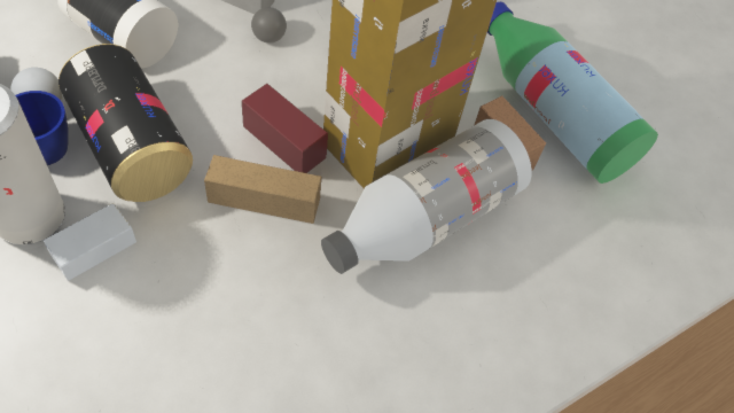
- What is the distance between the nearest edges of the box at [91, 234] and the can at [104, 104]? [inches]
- 0.2 in
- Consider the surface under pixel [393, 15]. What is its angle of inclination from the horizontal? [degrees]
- 90 deg
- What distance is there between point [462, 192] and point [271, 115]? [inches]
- 6.8 in
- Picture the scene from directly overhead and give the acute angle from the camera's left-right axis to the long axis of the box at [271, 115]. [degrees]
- 43 deg
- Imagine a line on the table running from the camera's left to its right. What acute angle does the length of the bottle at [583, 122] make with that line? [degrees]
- 58 deg
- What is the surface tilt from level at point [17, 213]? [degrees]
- 90 deg
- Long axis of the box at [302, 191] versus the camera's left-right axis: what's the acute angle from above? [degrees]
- 10 deg
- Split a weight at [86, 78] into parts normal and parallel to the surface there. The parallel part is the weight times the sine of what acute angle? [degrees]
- 25 deg
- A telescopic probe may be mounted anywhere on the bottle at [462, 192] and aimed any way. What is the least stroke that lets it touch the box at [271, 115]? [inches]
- 2.3 in
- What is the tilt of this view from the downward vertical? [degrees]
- 33 deg
